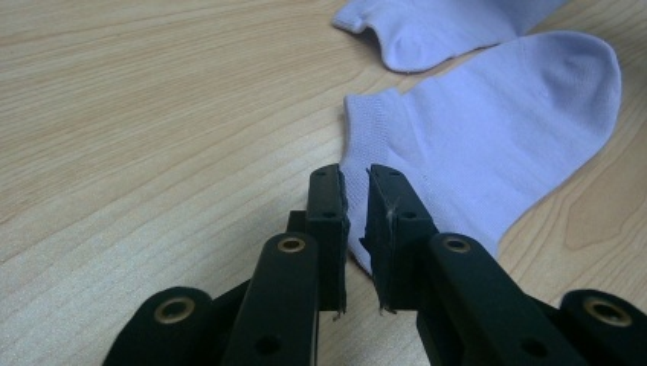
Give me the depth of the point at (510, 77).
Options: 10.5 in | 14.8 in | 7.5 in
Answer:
7.5 in
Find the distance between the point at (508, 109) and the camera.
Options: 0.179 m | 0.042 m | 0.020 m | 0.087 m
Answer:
0.179 m
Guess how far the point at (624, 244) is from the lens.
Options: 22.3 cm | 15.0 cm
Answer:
15.0 cm
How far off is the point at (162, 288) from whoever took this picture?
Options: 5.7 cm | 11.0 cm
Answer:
11.0 cm
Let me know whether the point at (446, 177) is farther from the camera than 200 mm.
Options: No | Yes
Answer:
No
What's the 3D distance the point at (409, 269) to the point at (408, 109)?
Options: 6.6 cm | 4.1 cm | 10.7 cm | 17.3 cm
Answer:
10.7 cm
